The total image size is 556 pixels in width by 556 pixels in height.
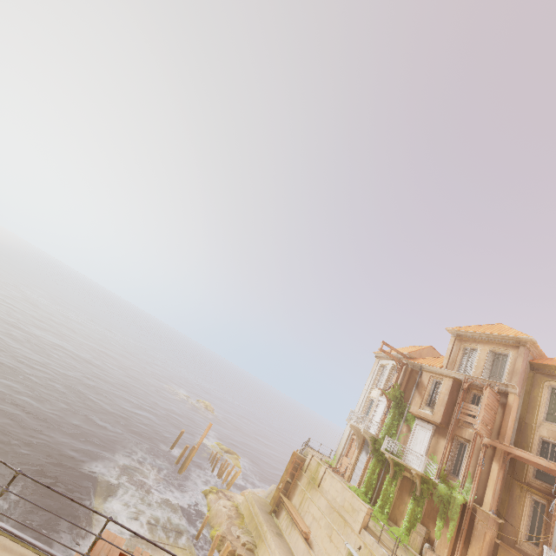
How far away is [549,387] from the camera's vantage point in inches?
802

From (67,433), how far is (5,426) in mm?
5084

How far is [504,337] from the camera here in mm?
22375

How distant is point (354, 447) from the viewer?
28109 mm

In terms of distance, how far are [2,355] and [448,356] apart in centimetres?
4890

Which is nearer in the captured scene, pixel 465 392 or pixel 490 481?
pixel 490 481

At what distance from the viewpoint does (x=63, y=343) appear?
52375 millimetres

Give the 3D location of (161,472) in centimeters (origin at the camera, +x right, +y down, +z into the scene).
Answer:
(-1199, 1993, 2853)

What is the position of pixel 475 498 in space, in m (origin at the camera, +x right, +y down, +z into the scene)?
(13.00, 14.48, 18.28)

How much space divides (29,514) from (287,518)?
1723cm

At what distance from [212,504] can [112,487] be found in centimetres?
914

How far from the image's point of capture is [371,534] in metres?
17.0

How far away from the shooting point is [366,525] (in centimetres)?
1730

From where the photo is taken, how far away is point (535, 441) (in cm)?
1914

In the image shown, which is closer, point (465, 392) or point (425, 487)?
point (425, 487)

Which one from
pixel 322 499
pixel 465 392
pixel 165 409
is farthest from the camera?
pixel 165 409

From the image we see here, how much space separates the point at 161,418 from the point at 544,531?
4432cm

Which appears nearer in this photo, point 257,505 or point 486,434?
point 486,434

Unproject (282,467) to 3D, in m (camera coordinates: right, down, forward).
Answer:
(0.98, 38.77, 56.78)

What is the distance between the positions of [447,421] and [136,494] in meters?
25.1

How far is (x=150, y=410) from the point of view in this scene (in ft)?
146

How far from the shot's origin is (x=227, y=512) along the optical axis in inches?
918

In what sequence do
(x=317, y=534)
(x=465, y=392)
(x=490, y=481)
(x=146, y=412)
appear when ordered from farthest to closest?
(x=146, y=412) > (x=465, y=392) > (x=317, y=534) > (x=490, y=481)
